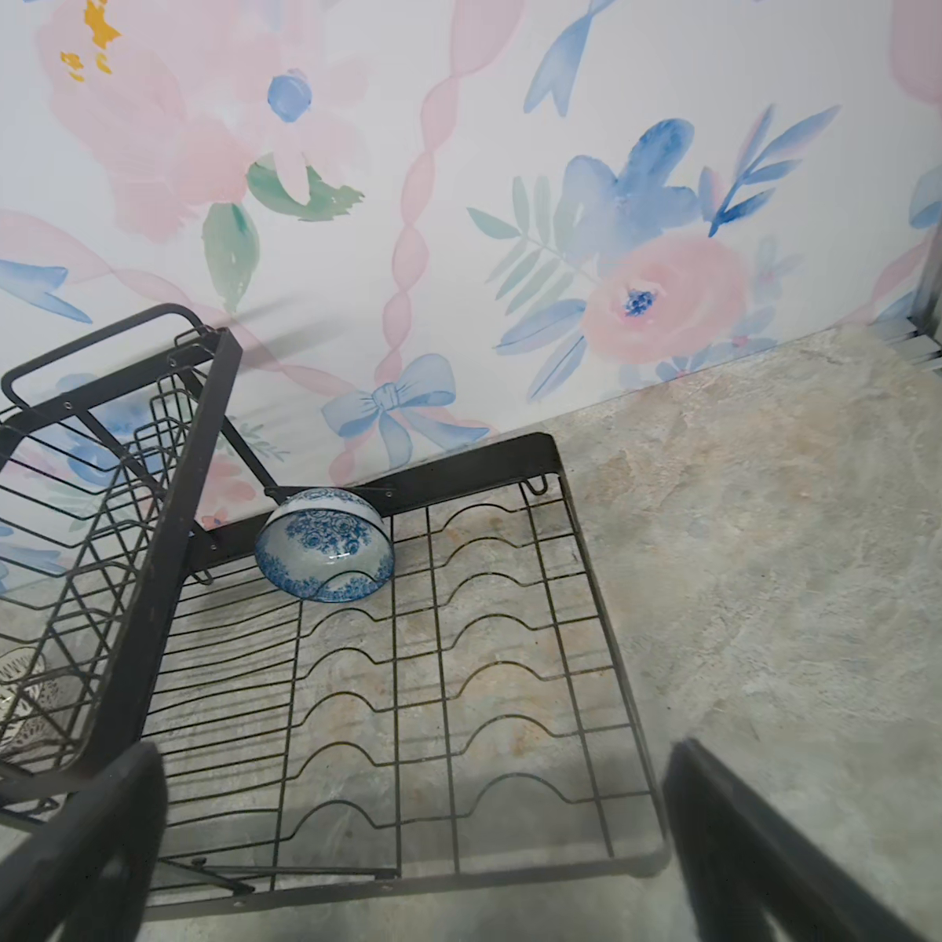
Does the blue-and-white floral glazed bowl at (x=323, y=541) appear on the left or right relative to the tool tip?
Should be left.
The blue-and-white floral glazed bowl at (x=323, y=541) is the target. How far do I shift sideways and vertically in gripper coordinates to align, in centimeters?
You'd move 8.3 cm to the left and 18.9 cm down.
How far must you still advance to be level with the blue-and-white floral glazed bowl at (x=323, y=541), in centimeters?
Something like 35.6 cm.
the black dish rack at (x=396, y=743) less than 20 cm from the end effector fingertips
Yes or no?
no
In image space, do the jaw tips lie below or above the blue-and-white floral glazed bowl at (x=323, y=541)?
The jaw tips appear below the blue-and-white floral glazed bowl at (x=323, y=541) in the camera image.
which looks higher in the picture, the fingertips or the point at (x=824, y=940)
In the picture, the fingertips appear higher than the point at (x=824, y=940).
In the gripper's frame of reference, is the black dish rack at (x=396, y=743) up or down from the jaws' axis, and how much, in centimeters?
For the arm to point straight at the black dish rack at (x=396, y=743), its up/down shift in the gripper's frame is 24.8 cm down.
